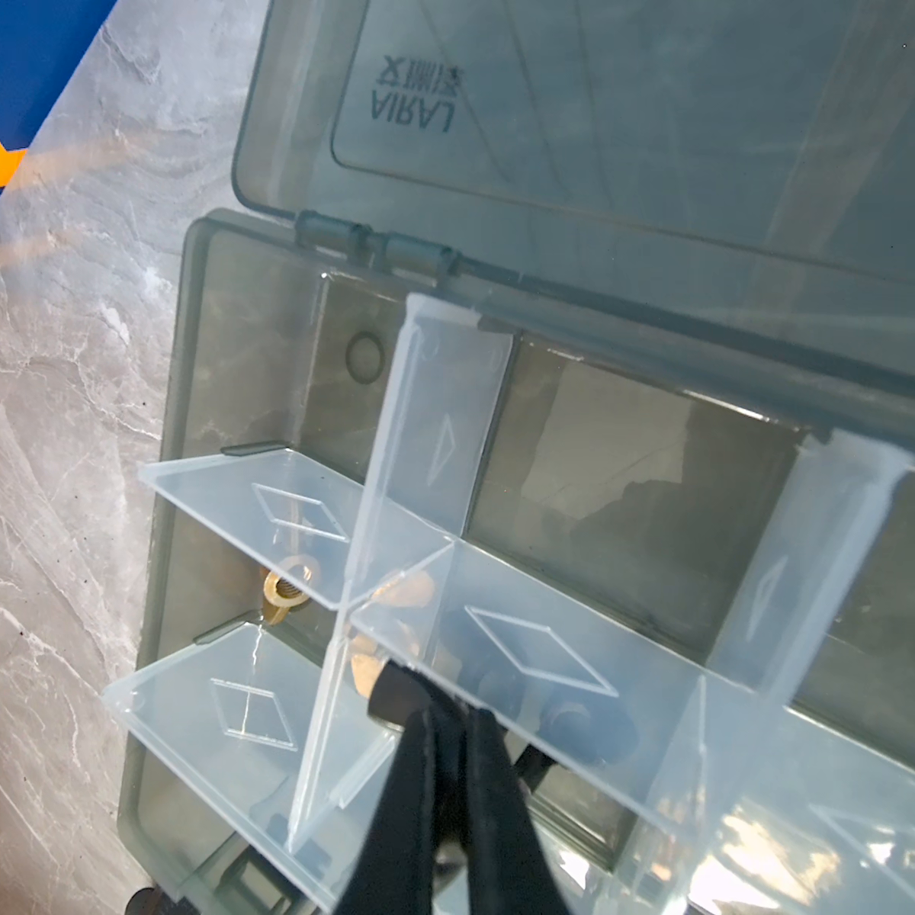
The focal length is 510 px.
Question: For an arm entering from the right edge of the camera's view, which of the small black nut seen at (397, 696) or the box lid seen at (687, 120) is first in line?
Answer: The box lid

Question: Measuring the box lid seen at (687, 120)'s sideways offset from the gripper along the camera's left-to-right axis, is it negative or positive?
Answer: Positive

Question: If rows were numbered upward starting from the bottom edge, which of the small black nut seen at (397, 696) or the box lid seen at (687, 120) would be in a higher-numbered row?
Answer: The box lid

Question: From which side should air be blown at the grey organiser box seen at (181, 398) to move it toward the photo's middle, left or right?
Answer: Left

